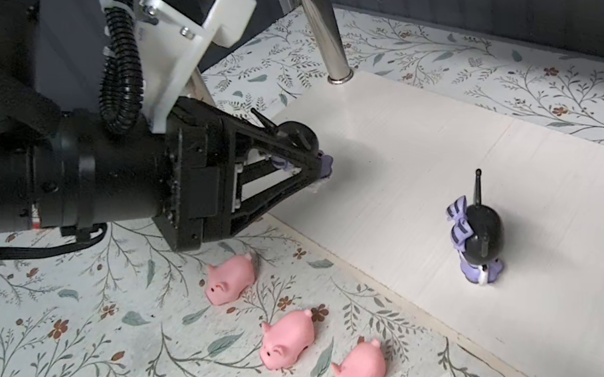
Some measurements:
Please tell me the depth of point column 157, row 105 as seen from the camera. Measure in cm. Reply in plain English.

The distance from the camera to point column 157, row 105 is 27.1cm.

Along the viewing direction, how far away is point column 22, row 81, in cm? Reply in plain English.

From where the picture was taken, point column 22, row 81 is about 21.7cm away.

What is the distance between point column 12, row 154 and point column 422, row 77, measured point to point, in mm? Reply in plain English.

A straight line from point column 12, row 154 to point column 422, row 77 would be 466mm long.

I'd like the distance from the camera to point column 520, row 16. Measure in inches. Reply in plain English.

From the lens, point column 520, row 16 is about 22.6in away.

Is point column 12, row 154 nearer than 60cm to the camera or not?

Yes.

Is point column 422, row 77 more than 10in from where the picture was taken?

Yes.

